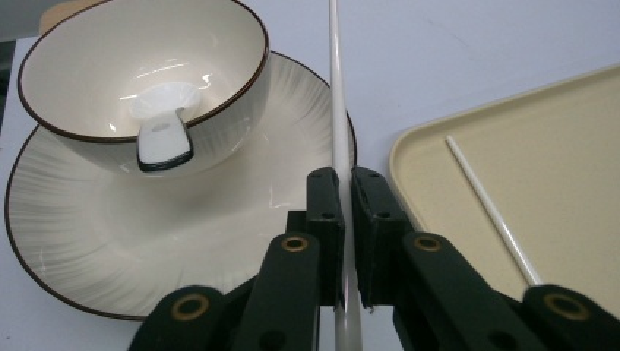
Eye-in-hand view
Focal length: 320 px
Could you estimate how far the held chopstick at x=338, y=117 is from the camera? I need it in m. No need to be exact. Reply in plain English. In this image, the depth of the held chopstick at x=338, y=117 is roughly 0.14 metres.
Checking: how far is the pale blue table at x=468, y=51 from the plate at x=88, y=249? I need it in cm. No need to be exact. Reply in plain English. Going straight from the pale blue table at x=468, y=51 to the plate at x=88, y=249 covers 31 centimetres.
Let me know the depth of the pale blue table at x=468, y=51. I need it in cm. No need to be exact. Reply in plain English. The pale blue table at x=468, y=51 appears at a camera distance of 27 centimetres.
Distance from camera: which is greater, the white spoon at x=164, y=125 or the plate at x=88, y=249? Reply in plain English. Between the white spoon at x=164, y=125 and the plate at x=88, y=249, the greater distance from the camera belongs to the plate.
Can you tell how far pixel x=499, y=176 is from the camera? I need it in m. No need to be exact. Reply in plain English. Looking through the camera, pixel x=499, y=176 is about 0.20 metres away.
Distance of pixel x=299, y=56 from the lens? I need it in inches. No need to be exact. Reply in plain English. Pixel x=299, y=56 appears at a camera distance of 10 inches.
